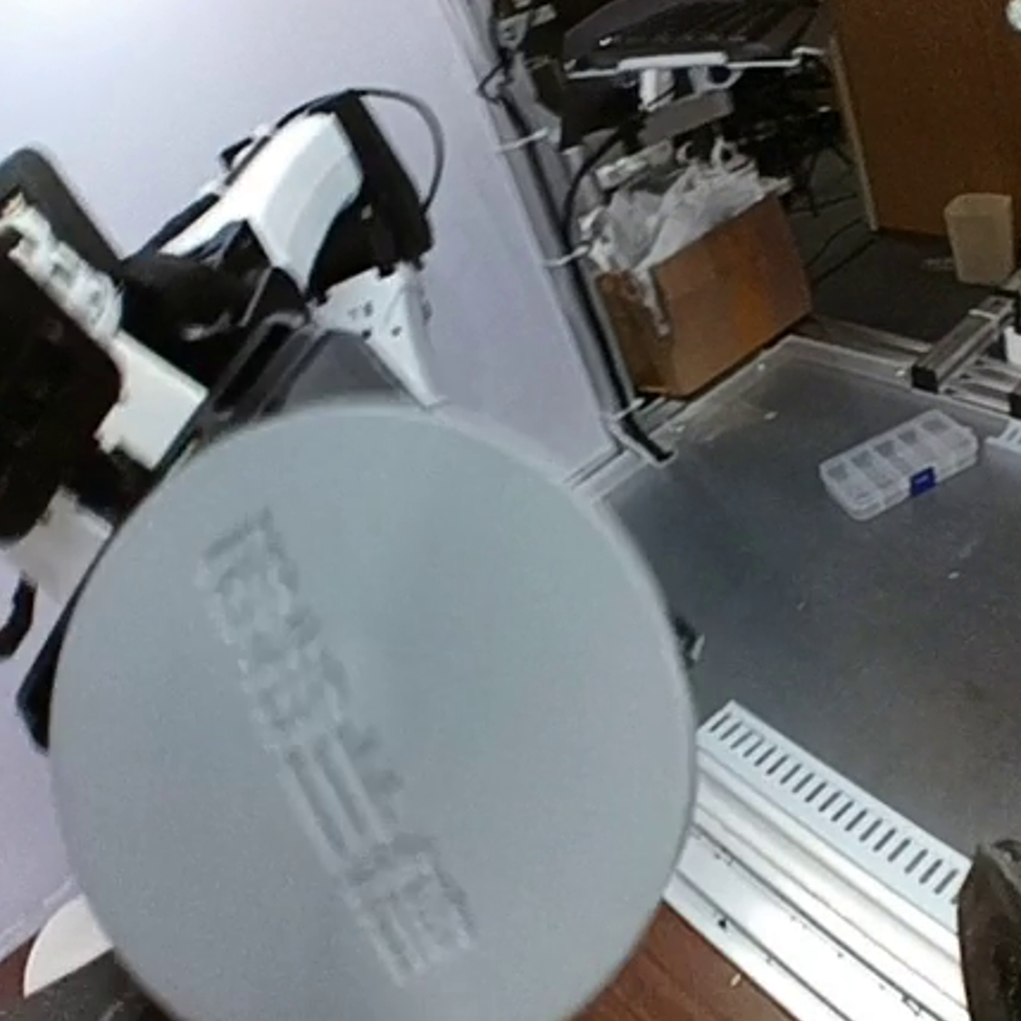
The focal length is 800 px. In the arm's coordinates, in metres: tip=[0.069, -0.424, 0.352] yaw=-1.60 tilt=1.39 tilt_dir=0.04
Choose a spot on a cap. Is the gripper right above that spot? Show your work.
Cap: at (370, 719)
Where the gripper would land: (640, 899)
Error right in the image ~ 0.000 m
Error up in the image ~ -0.013 m (measured in the arm's xy plane; from this camera angle, the point appears above the landing spot)
Image right, in the arm's axes = (cos(yaw), sin(yaw)) = (cos(-1.60), sin(-1.60)) = (-0.029, -1.000)
Image up, in the arm's axes = (-sin(yaw), cos(yaw)) = (1.000, -0.029)
Move = error right * image right + error up * image up = 0.000 * (-0.029, -1.000) + (-0.013) * (1.000, -0.029) = (-0.013, 0.000) m
Target = tip + move = (0.069, -0.424) + (-0.013, 0.000) = (0.056, -0.424) m
Length of the move = sqrt((-0.013)**2 + 0.000**2) = 0.013 m
Lined up (within 0.02 m)? 0.013 < 0.02, so yes
